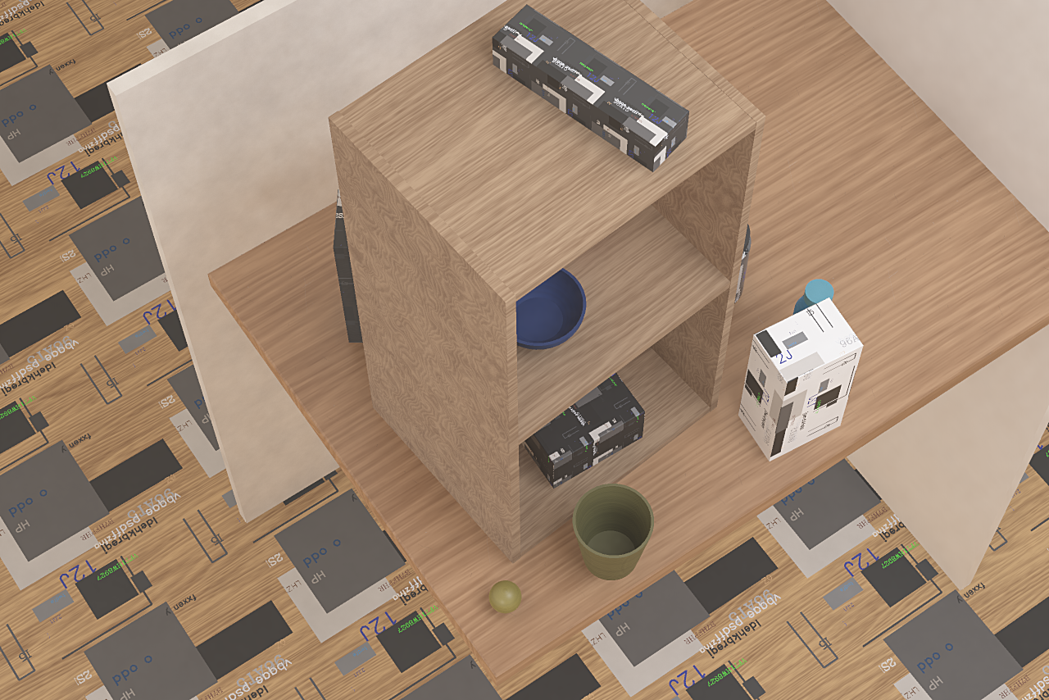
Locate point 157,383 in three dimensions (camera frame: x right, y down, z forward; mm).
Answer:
(-583, 53, 3239)

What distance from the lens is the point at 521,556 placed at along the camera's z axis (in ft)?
6.984

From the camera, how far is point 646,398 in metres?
2.207

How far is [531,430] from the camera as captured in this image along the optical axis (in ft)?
6.212

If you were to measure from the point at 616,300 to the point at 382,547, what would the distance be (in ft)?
4.036

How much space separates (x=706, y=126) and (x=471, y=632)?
632mm

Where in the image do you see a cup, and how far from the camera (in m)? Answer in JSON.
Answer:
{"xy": [612, 529], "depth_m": 2.138}

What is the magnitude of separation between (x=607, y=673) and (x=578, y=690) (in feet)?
0.168

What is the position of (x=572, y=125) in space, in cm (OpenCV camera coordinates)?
(4.1, -19.2, 173.7)

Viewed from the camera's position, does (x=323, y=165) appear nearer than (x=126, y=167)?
Yes

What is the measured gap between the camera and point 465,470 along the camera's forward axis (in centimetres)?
205.9

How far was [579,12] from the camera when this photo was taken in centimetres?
179.5

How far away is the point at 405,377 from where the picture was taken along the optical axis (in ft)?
6.678

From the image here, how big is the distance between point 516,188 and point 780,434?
0.552 meters

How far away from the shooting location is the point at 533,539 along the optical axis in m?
2.127

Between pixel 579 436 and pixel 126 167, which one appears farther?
pixel 126 167

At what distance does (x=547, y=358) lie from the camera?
6.330ft

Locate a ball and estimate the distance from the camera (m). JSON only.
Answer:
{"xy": [505, 597], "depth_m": 2.073}

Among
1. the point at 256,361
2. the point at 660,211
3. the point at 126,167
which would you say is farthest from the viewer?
the point at 126,167
